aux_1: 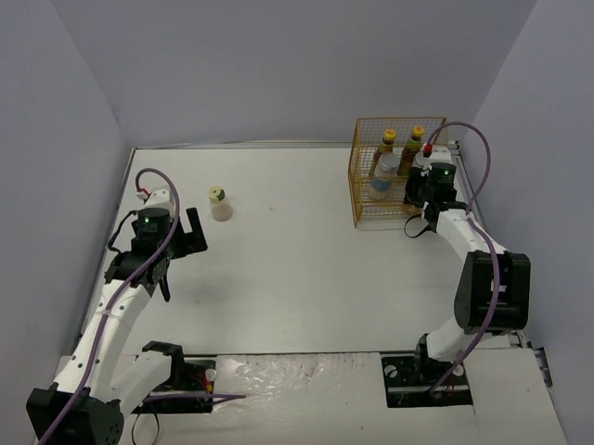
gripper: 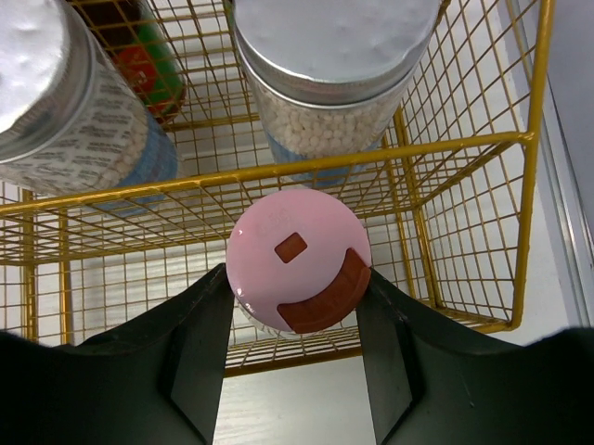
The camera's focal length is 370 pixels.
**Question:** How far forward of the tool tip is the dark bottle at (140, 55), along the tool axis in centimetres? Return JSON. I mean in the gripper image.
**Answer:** {"estimate_cm": 9.4}

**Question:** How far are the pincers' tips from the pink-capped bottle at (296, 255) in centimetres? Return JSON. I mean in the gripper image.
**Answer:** {"estimate_cm": 3.4}

